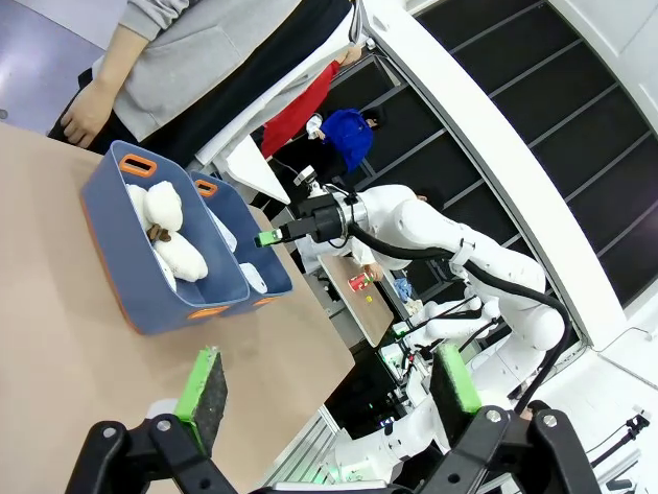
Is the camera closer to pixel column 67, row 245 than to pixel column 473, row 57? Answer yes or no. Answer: Yes
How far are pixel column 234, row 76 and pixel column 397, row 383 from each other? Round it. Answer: Around 1.8 meters
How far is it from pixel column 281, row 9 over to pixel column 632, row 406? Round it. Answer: Around 2.9 meters
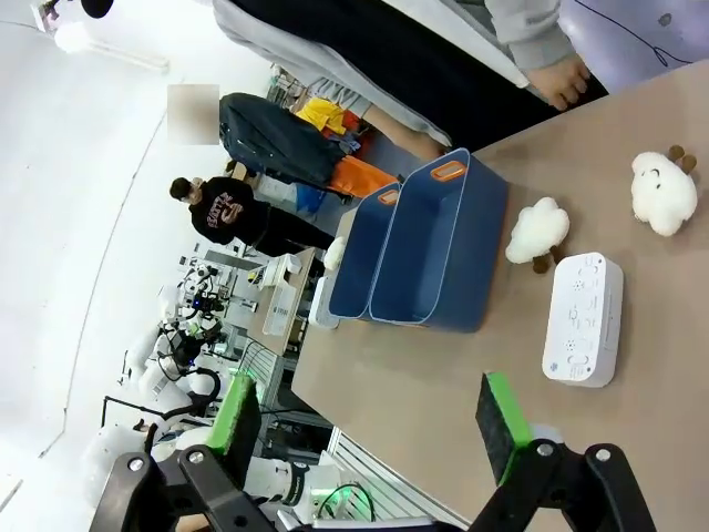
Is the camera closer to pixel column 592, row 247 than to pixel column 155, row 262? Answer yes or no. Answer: Yes
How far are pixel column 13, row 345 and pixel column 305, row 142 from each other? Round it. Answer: Around 4.1 meters
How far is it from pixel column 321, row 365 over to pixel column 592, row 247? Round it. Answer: Around 0.8 meters
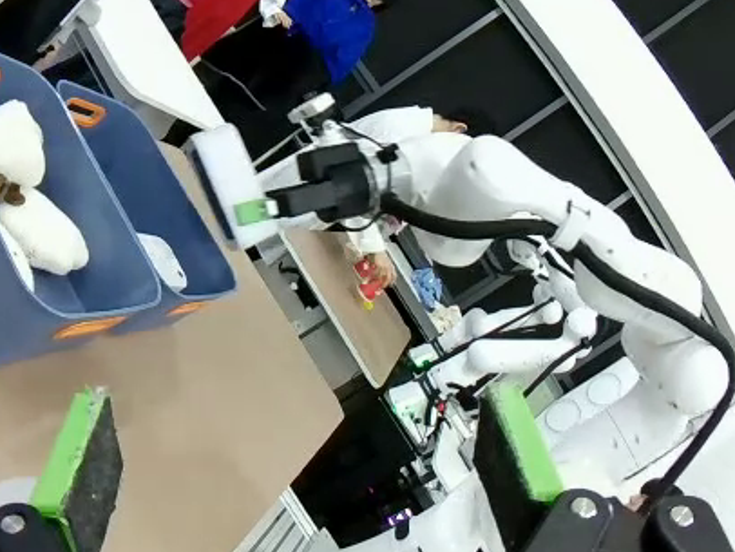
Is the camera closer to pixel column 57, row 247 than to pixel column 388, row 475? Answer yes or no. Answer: Yes
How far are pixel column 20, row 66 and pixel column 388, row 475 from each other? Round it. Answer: Around 1.8 meters
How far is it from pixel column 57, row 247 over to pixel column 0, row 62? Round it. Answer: Around 0.2 meters
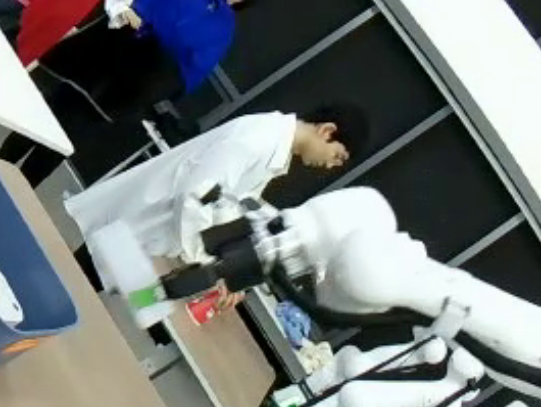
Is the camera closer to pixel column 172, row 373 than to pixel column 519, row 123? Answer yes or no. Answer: Yes
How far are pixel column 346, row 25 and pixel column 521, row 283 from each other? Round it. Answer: Around 1.8 meters
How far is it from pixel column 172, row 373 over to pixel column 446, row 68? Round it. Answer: Around 2.5 meters
